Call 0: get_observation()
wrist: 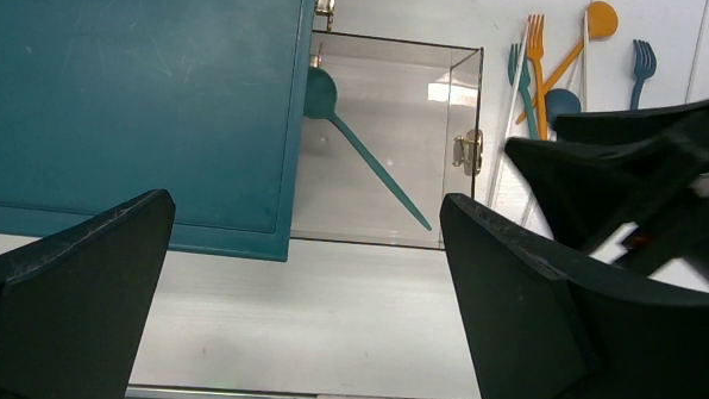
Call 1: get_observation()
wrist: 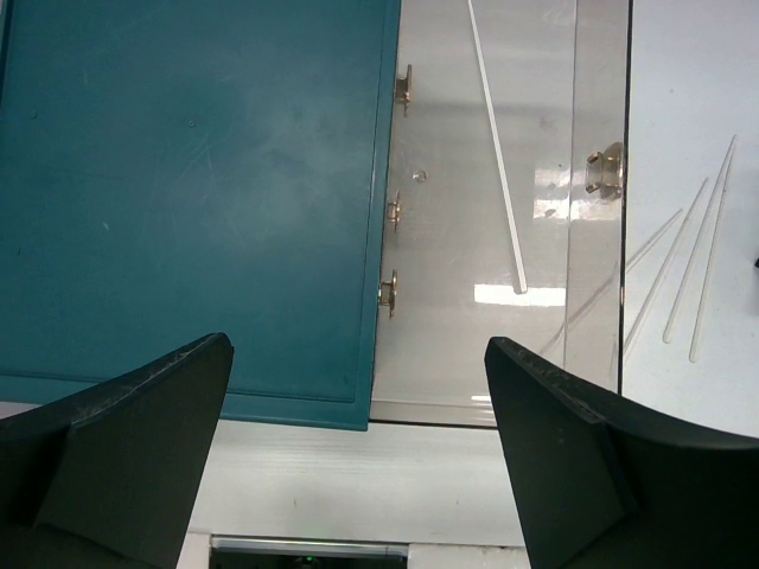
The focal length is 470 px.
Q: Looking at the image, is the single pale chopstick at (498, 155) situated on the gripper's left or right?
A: right
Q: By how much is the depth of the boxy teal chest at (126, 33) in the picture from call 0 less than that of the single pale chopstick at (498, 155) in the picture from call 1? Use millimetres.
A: 231 mm
